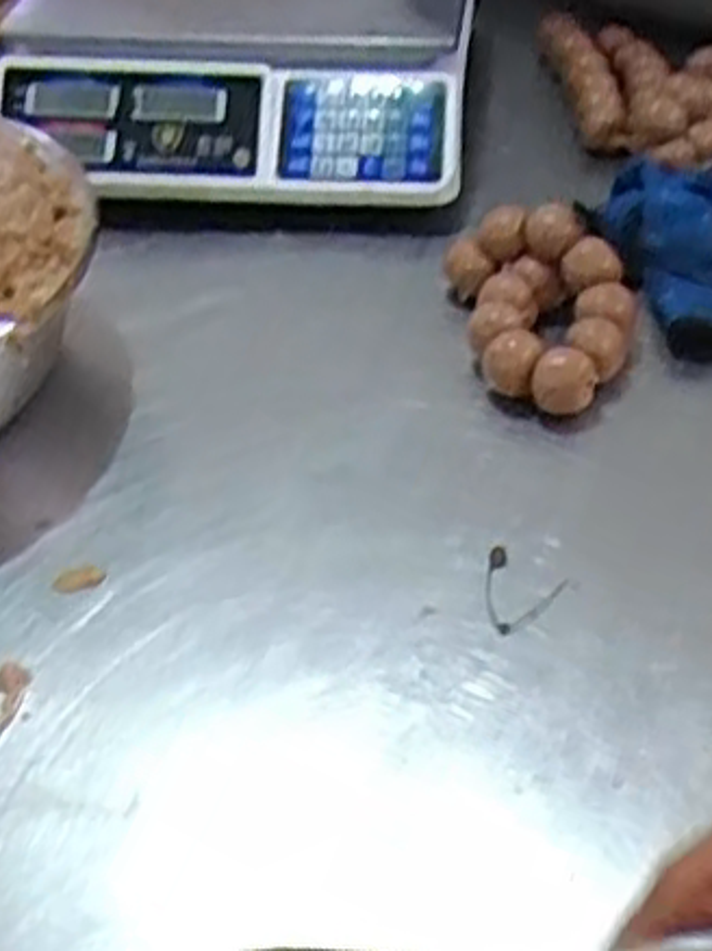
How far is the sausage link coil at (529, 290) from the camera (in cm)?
75.2
